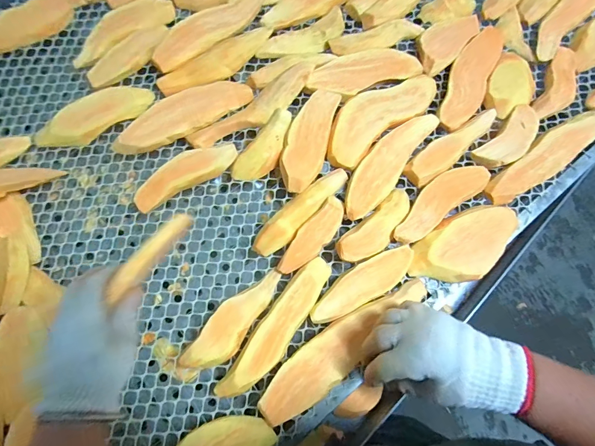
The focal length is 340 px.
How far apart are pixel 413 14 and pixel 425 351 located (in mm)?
537

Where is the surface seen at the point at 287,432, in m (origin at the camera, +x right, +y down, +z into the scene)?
(-0.012, 0.247, 0.397)

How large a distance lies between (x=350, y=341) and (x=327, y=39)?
1.523 ft

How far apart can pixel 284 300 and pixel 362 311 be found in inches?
3.91

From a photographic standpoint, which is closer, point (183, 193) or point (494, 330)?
point (183, 193)

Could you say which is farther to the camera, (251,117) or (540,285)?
(540,285)

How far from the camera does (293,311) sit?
16.77 inches

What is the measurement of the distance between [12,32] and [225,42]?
1.098 feet

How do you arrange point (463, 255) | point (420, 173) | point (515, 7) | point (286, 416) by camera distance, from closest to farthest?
point (286, 416)
point (463, 255)
point (420, 173)
point (515, 7)

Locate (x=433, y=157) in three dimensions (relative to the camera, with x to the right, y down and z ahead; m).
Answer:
(0.202, -0.098, 0.499)

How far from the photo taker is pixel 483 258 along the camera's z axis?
0.45m

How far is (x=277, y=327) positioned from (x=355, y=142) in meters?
0.28

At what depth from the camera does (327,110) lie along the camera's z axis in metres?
0.50

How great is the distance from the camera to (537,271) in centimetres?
133.0

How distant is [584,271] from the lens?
4.241 ft

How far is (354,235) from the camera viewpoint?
0.46m

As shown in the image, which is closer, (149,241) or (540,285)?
(149,241)

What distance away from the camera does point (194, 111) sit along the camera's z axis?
494 millimetres

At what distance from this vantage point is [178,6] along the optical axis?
0.54 meters

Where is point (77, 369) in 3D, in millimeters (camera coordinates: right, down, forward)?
(-194, 130, 296)

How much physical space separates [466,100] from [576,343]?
118.0 cm

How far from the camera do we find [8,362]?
403 millimetres

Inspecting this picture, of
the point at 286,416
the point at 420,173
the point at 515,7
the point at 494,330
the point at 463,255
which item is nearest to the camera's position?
the point at 286,416
